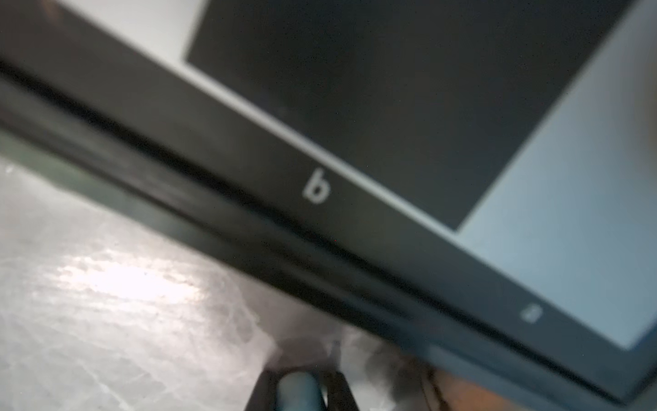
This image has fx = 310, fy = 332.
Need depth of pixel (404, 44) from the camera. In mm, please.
~31 millimetres
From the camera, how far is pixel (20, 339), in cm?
~7.6 centimetres
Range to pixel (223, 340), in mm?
~86 millimetres
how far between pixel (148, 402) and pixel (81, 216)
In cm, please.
~5.9 centimetres
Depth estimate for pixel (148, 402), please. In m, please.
~0.090 metres
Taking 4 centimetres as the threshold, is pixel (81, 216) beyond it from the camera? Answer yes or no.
yes
